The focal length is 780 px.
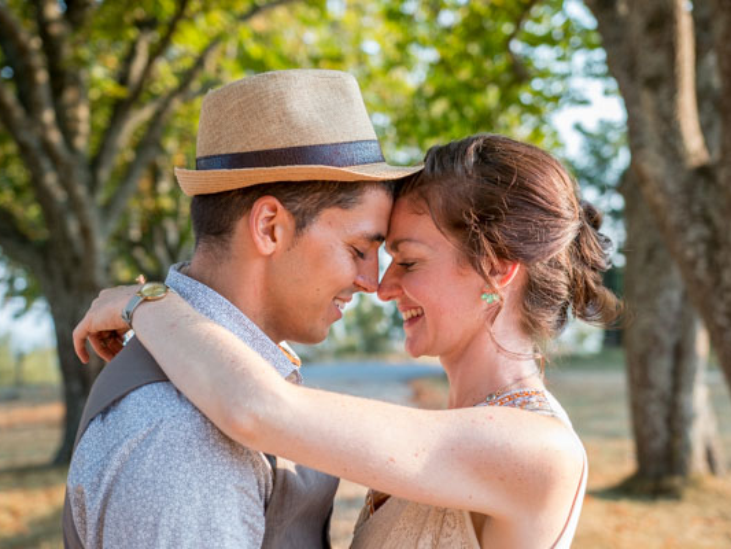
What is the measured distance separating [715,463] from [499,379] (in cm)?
804

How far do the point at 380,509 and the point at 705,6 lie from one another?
24.9 ft

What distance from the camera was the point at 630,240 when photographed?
9314mm

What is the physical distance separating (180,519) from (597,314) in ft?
4.95

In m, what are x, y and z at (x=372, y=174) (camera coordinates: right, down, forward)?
(0.02, -0.26, 2.01)

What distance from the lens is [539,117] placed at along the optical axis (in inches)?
403

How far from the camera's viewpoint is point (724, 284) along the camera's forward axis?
4623mm

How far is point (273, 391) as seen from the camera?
1680 millimetres

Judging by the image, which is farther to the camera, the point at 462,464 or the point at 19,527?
the point at 19,527

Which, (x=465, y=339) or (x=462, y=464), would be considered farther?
(x=465, y=339)

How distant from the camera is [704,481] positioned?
350 inches

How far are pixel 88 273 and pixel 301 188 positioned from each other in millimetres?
8002

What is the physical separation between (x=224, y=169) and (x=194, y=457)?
755mm

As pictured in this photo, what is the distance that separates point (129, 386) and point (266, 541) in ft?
1.65

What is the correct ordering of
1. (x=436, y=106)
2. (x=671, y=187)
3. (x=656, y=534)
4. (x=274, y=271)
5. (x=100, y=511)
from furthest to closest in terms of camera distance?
(x=436, y=106), (x=656, y=534), (x=671, y=187), (x=274, y=271), (x=100, y=511)

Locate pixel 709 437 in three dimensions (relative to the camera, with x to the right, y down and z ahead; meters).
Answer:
(4.01, 1.89, 9.04)

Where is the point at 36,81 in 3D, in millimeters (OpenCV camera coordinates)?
(-3647, -2135, 8626)

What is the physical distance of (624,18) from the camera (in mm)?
5437

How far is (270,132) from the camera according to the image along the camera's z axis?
1.98 m

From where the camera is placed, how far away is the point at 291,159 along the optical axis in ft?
6.49

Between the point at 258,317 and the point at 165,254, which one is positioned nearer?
the point at 258,317

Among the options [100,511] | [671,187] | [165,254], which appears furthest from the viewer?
[165,254]

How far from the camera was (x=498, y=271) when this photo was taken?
2.24 meters
